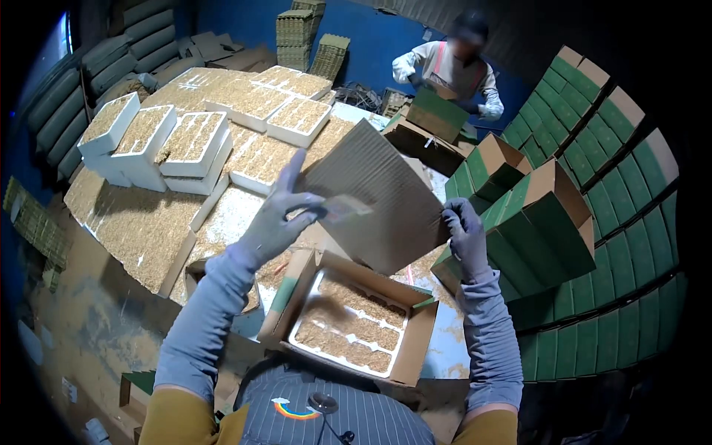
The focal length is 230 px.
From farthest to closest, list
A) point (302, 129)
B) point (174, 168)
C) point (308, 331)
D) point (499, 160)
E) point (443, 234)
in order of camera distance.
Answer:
point (302, 129) > point (499, 160) > point (174, 168) > point (308, 331) > point (443, 234)

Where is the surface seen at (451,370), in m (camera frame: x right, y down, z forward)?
(0.332, 0.508, 0.613)

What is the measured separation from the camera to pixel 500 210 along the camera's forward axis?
20.80 inches

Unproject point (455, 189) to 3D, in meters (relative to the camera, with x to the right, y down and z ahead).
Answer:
(0.440, -0.143, 0.929)

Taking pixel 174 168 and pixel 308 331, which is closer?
pixel 308 331

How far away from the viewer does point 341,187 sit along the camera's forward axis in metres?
0.345

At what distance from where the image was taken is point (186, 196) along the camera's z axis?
0.596 meters

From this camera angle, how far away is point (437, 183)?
1.028 metres

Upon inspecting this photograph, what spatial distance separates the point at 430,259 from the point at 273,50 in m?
3.187

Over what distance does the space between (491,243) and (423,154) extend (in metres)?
0.564

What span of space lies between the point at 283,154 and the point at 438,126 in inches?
26.95

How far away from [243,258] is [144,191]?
68.9 cm

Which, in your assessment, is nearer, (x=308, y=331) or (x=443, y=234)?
(x=443, y=234)

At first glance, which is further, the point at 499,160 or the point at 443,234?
the point at 499,160

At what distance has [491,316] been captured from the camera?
0.946ft

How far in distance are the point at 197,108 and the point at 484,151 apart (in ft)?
4.313

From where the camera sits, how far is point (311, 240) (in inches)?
28.30

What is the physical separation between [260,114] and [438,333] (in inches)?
41.56

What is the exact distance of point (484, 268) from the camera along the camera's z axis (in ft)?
1.013

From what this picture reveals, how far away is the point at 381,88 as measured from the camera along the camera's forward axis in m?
2.570

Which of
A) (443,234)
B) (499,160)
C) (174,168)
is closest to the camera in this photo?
(443,234)

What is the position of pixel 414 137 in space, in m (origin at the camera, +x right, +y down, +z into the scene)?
(0.257, -0.370, 0.928)

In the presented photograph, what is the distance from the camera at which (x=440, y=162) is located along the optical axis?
0.957m
